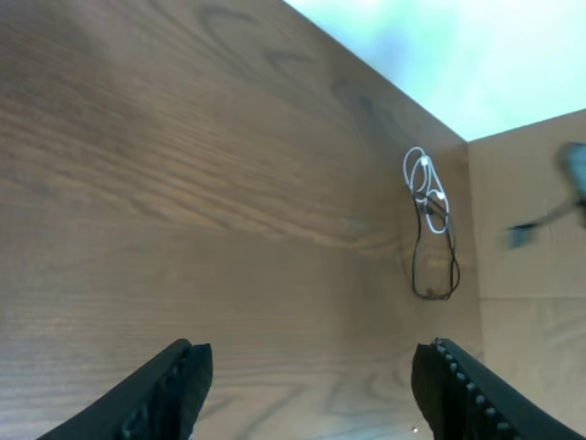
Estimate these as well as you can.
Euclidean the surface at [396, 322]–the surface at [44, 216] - 53.2 cm.
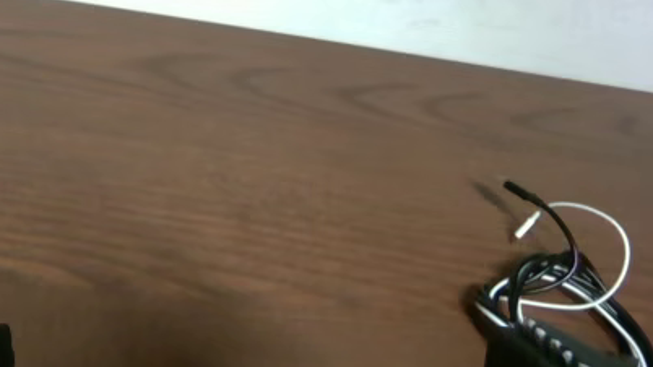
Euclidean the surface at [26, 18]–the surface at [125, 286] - 29.3 cm.
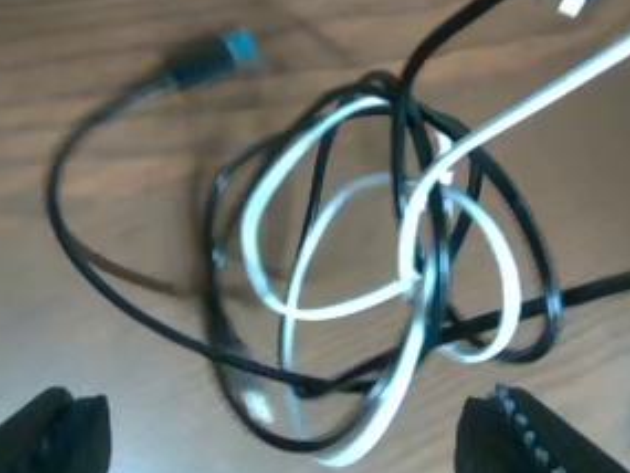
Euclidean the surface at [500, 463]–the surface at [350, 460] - 24.6 cm.
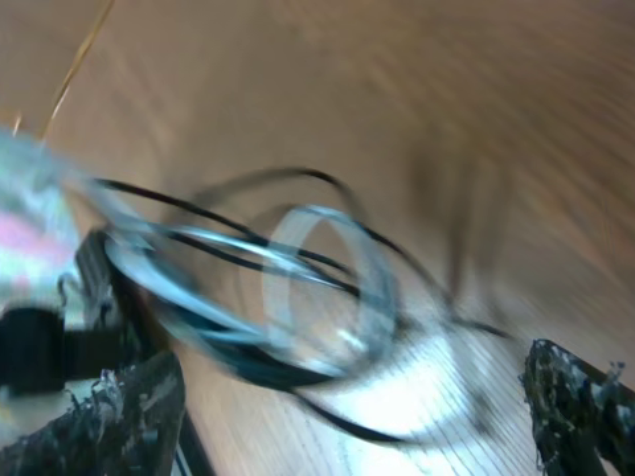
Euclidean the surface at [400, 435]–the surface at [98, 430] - 29.5 cm.
